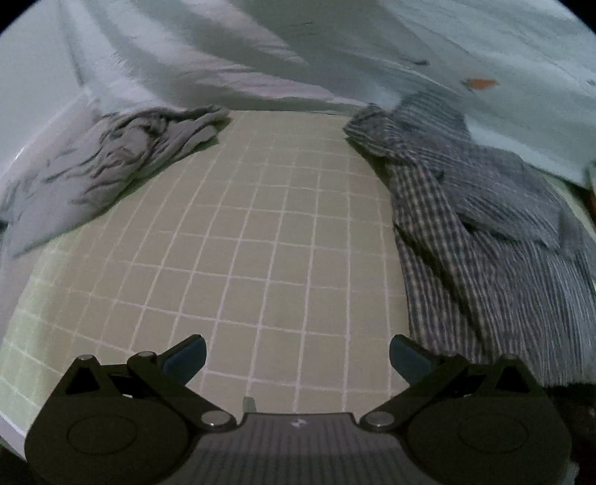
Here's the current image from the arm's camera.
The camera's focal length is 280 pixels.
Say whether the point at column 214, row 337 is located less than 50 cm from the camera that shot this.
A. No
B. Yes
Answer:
B
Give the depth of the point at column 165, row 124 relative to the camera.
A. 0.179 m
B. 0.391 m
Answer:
B
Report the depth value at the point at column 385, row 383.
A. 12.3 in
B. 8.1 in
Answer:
B
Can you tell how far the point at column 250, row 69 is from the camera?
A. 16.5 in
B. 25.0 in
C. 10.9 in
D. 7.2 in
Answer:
A
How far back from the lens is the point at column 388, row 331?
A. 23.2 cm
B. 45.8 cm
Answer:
A
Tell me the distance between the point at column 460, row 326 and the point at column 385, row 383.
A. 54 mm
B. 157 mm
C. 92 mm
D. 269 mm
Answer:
C
